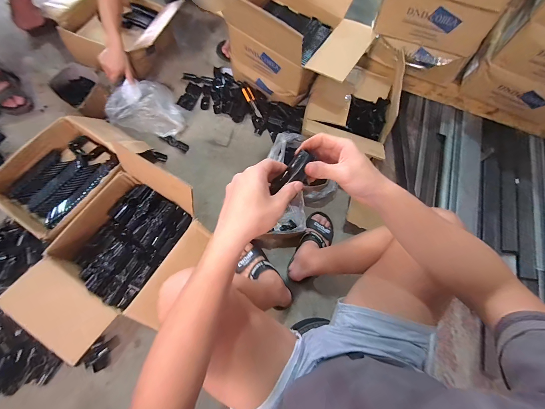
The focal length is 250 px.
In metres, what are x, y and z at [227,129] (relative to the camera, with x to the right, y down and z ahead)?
(-0.182, -0.299, 0.984)

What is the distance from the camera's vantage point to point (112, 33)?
2.901ft

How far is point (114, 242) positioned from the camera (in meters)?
0.718

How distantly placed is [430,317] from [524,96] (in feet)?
2.730

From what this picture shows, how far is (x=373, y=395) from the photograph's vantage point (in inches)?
14.29

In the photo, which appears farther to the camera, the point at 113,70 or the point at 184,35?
the point at 184,35

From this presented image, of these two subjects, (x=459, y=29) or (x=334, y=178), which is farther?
(x=459, y=29)

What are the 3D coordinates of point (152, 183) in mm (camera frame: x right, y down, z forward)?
(-352, -61, 722)

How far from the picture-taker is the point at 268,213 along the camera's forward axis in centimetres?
30.5

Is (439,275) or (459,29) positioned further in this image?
(459,29)

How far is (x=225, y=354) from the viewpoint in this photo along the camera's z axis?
1.260 feet

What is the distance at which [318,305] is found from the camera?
2.590 ft

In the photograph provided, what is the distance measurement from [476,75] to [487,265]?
2.556ft

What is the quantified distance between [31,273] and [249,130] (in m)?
0.794

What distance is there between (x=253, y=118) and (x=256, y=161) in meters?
0.168

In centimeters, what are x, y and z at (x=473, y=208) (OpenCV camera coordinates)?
(70.5, 1.5, 86.4)

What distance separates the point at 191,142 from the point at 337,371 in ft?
2.843

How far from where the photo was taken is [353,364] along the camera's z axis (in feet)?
1.424

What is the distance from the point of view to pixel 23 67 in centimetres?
101.0

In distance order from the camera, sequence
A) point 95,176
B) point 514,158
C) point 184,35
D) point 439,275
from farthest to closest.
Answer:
point 184,35 → point 514,158 → point 95,176 → point 439,275

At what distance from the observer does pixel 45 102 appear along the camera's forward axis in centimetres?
100.3

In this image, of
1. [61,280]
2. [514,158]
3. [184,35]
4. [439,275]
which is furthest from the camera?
[184,35]

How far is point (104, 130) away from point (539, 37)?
1291mm
